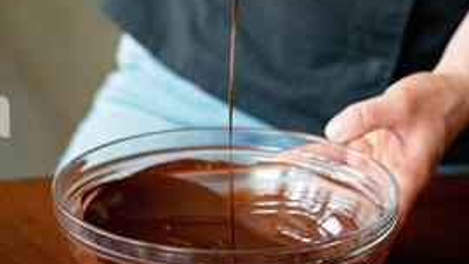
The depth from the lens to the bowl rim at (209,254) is 125 cm.
